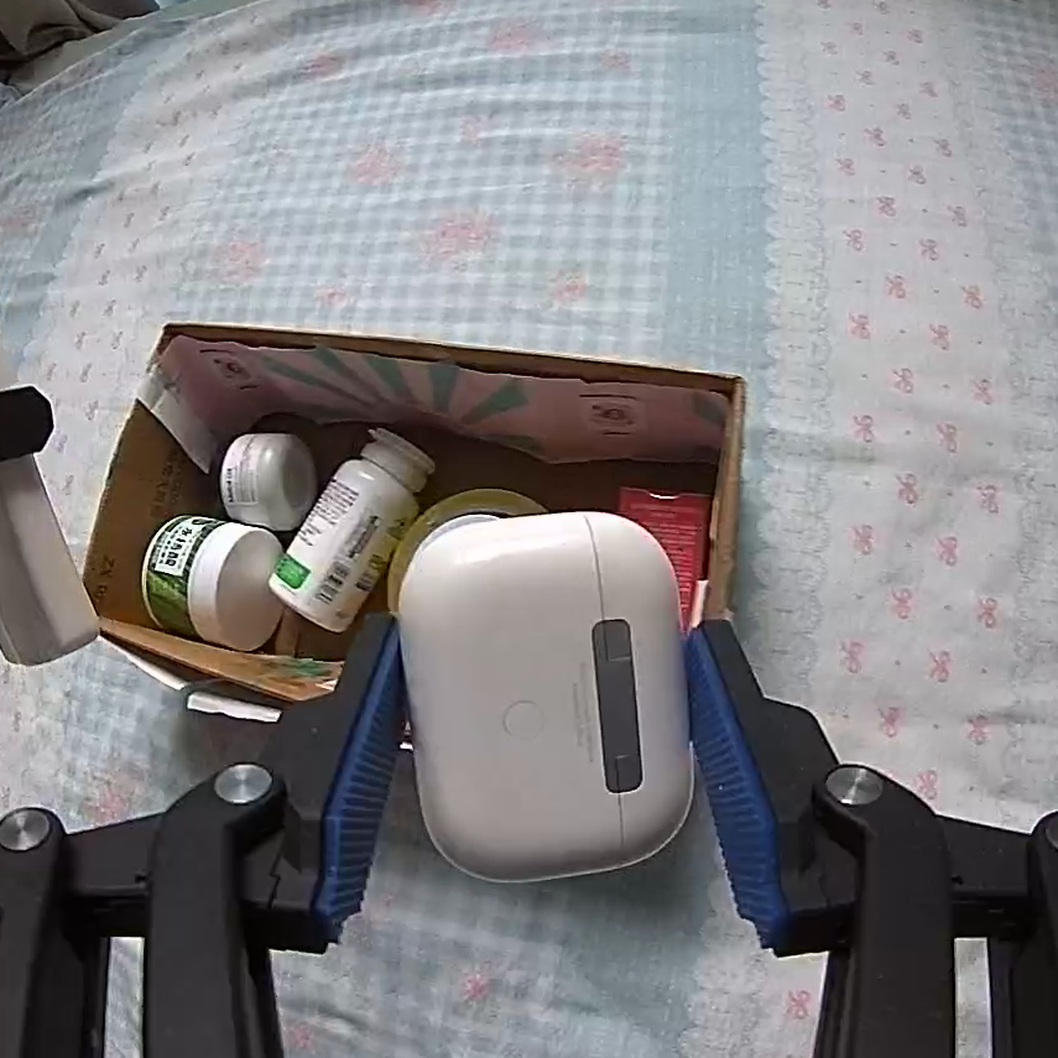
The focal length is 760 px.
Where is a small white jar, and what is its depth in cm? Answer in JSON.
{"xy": [266, 478], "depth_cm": 39.1}
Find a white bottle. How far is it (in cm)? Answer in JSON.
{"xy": [356, 531], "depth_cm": 37.8}
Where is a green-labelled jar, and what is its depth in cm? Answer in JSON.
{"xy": [214, 580], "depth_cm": 35.6}
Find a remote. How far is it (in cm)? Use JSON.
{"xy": [21, 554], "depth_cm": 17.3}
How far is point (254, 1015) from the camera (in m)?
0.04
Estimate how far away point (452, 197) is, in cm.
49.9
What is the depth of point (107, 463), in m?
0.48
